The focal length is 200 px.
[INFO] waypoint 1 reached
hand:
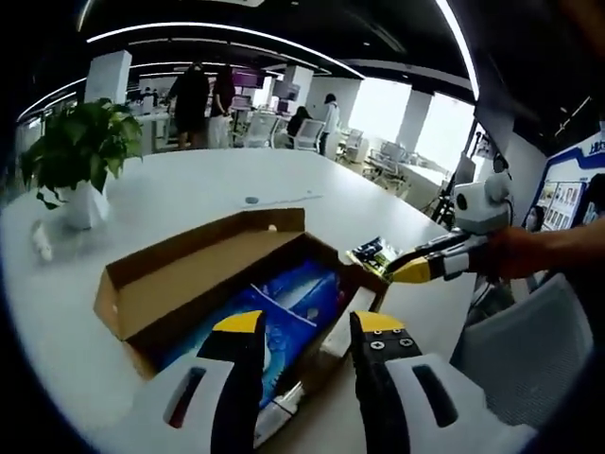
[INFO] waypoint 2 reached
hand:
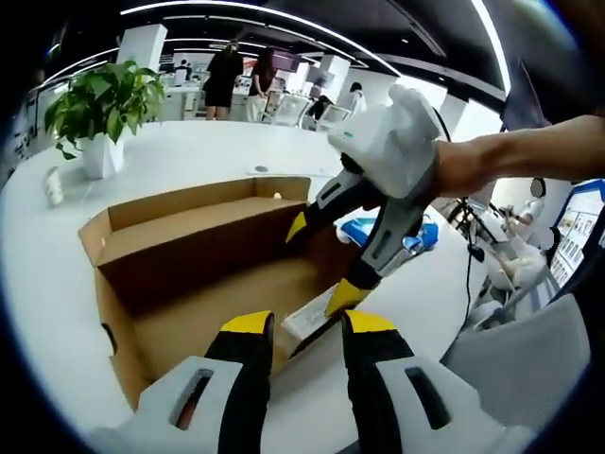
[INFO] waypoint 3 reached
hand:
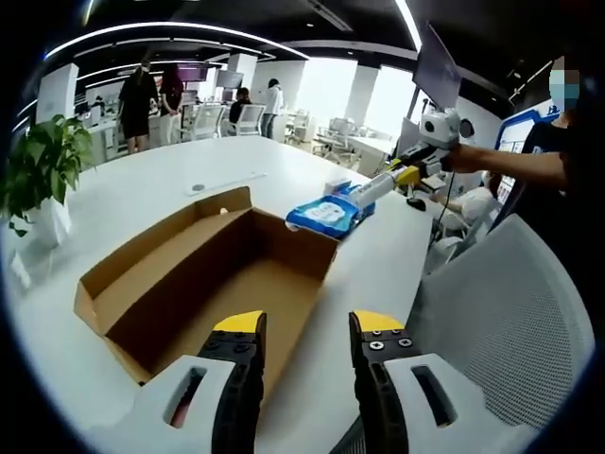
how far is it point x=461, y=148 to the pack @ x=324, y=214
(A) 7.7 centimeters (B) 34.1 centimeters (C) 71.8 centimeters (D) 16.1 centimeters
(B) 34.1 centimeters
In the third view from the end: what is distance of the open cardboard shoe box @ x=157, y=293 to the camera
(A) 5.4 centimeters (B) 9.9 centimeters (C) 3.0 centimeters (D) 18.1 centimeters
(D) 18.1 centimeters
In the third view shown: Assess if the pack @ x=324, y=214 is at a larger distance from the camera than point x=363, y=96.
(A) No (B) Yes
(A) No
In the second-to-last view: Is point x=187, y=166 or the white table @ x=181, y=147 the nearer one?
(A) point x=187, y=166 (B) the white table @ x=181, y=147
(A) point x=187, y=166
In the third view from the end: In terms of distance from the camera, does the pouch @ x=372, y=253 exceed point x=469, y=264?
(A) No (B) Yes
(B) Yes
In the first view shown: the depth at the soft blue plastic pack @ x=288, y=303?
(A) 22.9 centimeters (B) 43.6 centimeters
(A) 22.9 centimeters
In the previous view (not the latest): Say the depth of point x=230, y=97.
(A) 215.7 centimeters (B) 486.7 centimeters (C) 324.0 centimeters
(A) 215.7 centimeters
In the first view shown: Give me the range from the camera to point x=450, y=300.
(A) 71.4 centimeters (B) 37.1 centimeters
(B) 37.1 centimeters
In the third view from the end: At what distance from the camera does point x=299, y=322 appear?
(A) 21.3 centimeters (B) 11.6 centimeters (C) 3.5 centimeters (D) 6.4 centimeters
(A) 21.3 centimeters
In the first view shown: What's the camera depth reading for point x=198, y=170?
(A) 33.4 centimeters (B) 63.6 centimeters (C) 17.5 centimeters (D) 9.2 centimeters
(B) 63.6 centimeters
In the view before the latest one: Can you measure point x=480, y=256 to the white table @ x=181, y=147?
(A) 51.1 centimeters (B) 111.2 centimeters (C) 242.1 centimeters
(B) 111.2 centimeters
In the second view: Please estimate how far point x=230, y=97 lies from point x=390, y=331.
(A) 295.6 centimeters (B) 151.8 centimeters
(A) 295.6 centimeters
